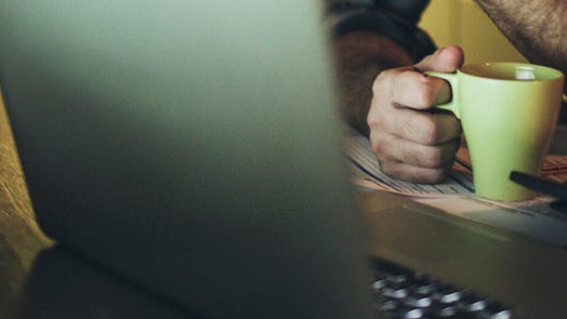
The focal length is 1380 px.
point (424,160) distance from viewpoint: 1088 mm
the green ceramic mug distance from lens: 1020 mm
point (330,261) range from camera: 669 mm
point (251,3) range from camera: 646 mm
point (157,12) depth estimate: 696 mm
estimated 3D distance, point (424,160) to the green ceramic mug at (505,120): 91 mm
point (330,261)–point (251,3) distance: 130 mm
